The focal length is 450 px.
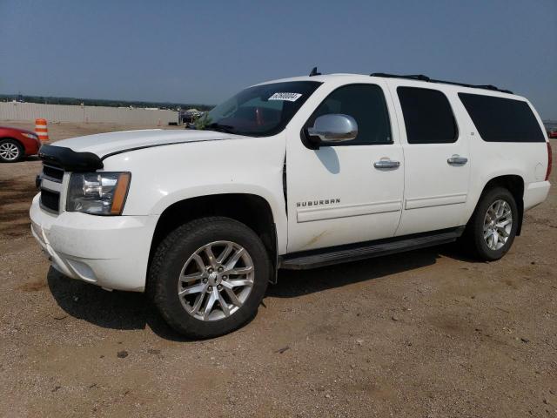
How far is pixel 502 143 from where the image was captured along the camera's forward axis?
4703 millimetres

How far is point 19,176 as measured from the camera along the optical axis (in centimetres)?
906

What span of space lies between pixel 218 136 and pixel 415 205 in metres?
1.88

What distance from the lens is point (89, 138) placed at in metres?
3.34

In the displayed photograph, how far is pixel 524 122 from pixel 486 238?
1413mm

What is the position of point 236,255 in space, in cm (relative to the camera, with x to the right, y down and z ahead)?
(-29, 32, 309)

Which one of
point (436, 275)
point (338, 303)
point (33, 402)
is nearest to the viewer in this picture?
point (33, 402)

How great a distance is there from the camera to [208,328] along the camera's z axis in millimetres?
3033

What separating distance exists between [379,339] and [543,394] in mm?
1021

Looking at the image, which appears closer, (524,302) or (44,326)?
(44,326)

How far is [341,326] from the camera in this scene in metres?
3.35

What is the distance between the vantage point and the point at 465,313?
12.1 feet

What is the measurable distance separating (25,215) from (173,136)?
12.8 ft

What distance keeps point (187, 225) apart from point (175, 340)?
2.66ft

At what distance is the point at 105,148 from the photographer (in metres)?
2.88

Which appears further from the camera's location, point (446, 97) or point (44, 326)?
point (446, 97)

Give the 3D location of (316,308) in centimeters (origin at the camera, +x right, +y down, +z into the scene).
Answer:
(31, 81, 364)

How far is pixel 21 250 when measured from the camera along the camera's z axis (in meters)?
4.66

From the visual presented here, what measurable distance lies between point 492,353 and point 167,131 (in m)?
2.88

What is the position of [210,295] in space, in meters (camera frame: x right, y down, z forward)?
(-0.47, 0.59, 3.08)

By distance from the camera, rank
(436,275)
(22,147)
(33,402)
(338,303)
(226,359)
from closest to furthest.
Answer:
(33,402) → (226,359) → (338,303) → (436,275) → (22,147)

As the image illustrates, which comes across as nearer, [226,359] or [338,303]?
[226,359]

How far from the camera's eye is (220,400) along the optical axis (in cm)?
246
